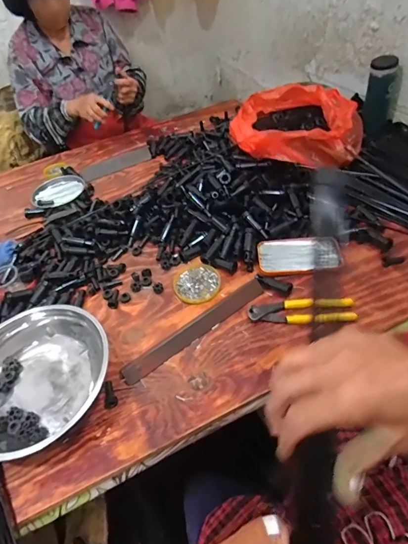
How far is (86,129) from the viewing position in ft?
4.571

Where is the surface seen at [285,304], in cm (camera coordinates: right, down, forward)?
(13.4, 5.2, 60.8)

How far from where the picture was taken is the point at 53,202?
2.972 ft

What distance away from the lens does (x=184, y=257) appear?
71.1 centimetres

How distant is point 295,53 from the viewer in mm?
1194

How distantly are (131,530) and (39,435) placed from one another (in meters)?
0.658

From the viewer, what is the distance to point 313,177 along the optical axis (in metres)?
0.770

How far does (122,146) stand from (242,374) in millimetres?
824

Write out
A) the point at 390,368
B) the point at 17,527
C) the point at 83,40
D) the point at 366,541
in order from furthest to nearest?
the point at 83,40 → the point at 366,541 → the point at 17,527 → the point at 390,368

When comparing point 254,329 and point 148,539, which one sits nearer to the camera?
point 254,329

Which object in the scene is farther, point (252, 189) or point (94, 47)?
point (94, 47)

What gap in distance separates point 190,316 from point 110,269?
0.660ft

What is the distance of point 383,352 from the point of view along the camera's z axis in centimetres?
28.3

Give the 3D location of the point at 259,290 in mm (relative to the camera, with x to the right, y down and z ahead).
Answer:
(98, 31, 643)

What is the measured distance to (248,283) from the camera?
0.647m

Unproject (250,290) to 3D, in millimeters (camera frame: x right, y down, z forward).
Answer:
(82, 32, 646)

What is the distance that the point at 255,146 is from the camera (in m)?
0.745

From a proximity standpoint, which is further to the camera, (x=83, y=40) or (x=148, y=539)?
(x=83, y=40)

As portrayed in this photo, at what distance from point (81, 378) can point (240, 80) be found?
4.965 ft

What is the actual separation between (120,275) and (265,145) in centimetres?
39.8

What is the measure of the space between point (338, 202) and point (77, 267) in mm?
550

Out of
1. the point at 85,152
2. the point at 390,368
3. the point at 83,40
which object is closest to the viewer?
the point at 390,368

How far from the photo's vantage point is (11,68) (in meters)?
1.204
